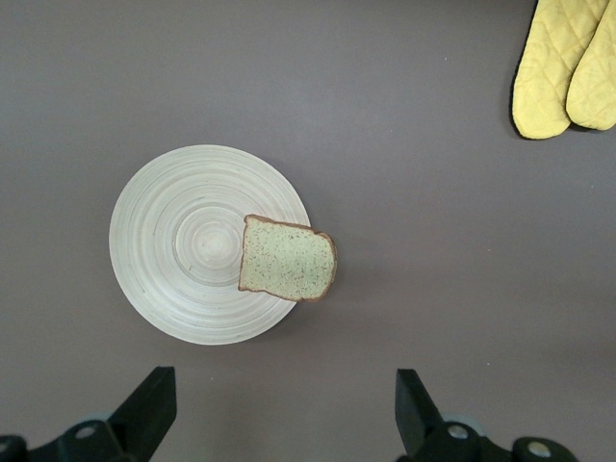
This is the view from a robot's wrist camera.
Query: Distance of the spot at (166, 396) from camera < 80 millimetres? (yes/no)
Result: no
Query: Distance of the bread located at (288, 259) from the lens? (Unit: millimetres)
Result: Its depth is about 539 millimetres.
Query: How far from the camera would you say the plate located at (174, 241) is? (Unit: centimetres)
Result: It's about 57.4 centimetres away.
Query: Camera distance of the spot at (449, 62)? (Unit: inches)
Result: Approximately 21.5 inches.
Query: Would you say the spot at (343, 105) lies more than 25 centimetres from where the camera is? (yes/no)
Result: yes
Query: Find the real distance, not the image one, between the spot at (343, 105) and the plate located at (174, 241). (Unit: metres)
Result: ~0.328 metres
